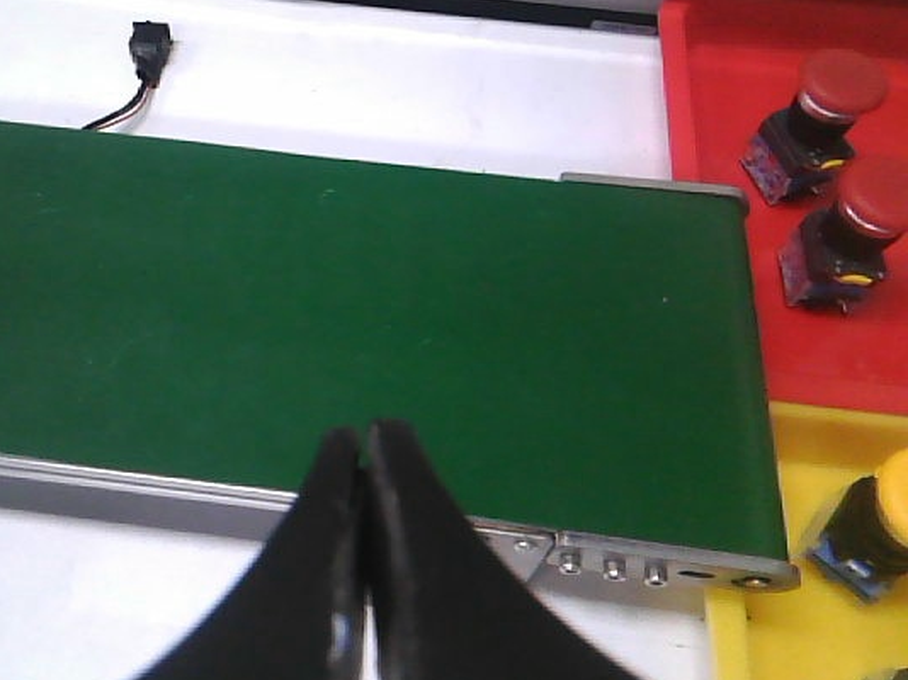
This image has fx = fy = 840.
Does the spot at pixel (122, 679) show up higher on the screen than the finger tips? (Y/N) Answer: N.
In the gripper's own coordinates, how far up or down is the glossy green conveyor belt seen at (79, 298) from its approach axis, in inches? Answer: Shift 2.2 inches down.
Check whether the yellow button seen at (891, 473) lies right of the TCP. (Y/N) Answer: Y
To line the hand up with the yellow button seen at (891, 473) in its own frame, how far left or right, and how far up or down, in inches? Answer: It's 6.9 inches to the right and 3.8 inches down.
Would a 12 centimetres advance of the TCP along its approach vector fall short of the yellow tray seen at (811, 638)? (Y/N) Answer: Y
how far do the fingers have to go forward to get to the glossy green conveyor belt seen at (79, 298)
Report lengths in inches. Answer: That'd be 7.9 inches.
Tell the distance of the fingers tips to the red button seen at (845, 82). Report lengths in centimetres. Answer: Looks like 35.1 centimetres.
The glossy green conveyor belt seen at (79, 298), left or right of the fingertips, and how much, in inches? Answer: Probably 4.5 inches to the left.
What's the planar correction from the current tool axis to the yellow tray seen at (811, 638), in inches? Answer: The sideways and vertical offset from the gripper's axis to the yellow tray seen at (811, 638) is 6.7 inches to the right and 7.0 inches down.
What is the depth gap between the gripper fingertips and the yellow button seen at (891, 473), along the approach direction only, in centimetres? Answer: It's 14.6 centimetres.
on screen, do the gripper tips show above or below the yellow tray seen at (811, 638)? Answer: In the picture, the gripper tips are above the yellow tray seen at (811, 638).
